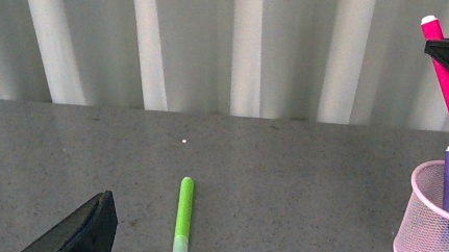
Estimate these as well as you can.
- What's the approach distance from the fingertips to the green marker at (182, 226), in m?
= 0.258
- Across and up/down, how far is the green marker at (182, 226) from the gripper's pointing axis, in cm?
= left 7.2, then down 25.4
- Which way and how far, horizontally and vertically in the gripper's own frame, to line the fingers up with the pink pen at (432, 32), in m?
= right 0.151, then down 0.038
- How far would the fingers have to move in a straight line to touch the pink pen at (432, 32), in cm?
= 30.3
